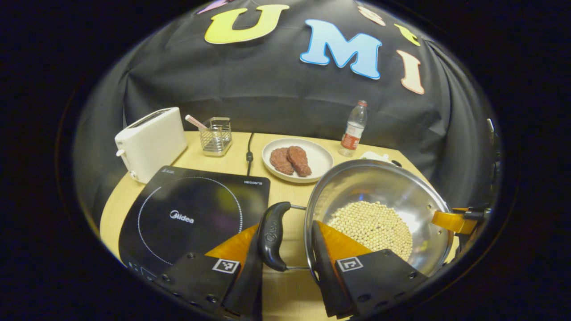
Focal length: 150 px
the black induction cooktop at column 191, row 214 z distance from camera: 18 cm
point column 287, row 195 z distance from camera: 32 cm
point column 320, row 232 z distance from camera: 11 cm
